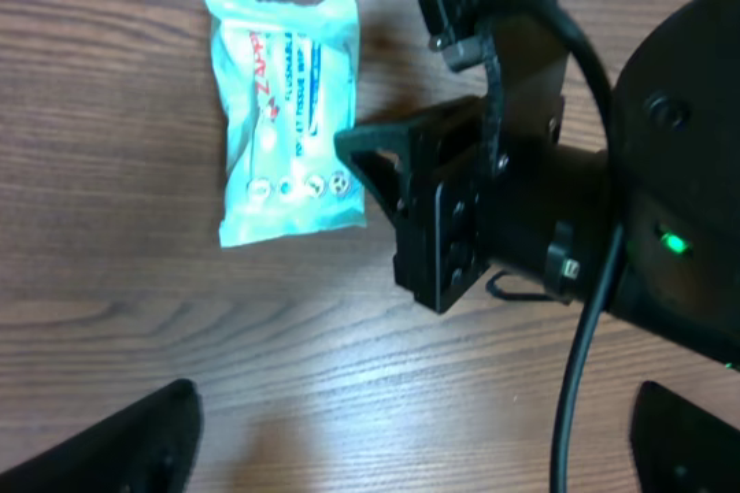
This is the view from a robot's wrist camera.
Tell me the end-effector-frame translation to the teal packet at (285,43). Report lengths in mm.

Left 61 mm, up 67 mm, forward 171 mm.

